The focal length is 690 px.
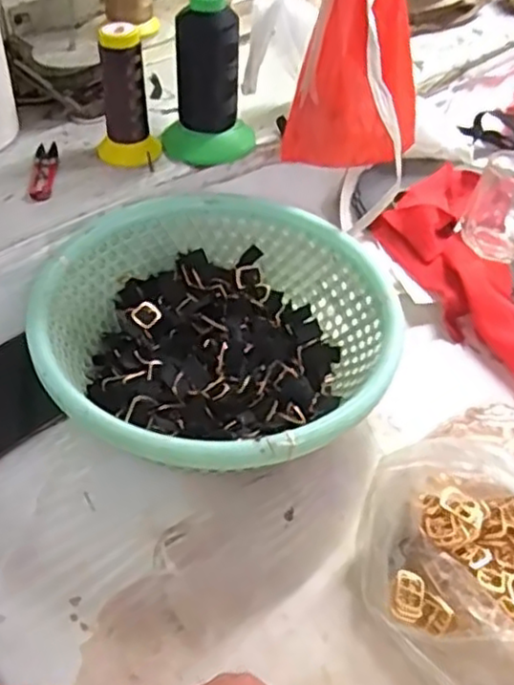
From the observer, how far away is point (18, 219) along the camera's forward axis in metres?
0.564

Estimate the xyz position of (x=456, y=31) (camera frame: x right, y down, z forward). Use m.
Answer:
(0.245, -0.386, 0.869)

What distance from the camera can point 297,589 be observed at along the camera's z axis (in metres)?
0.452

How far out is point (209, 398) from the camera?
0.475 m

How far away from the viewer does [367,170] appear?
73.4 centimetres

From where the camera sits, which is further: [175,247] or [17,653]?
[175,247]

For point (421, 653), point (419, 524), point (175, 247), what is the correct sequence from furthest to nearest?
point (175, 247), point (419, 524), point (421, 653)

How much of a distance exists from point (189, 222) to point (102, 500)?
0.817 ft

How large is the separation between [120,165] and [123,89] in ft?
0.215

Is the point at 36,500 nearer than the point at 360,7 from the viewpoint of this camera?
Yes

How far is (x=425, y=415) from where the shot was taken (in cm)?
56.6

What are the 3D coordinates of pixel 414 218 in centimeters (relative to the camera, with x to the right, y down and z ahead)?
(14.9, -11.9, 67.2)

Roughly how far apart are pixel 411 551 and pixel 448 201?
1.293ft

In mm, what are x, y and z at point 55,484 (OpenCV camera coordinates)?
(-145, 102, 494)

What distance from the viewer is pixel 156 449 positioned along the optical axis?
1.363 ft

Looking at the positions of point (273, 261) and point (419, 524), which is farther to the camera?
point (273, 261)

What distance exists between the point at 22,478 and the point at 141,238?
22.1cm

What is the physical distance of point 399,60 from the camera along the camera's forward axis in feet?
1.934

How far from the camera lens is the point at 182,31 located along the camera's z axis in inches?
22.55

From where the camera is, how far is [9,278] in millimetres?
532

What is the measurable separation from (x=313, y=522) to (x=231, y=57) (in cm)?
39.3

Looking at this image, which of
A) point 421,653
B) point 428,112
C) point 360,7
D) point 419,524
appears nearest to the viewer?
point 421,653

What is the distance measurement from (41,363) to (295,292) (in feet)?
0.795
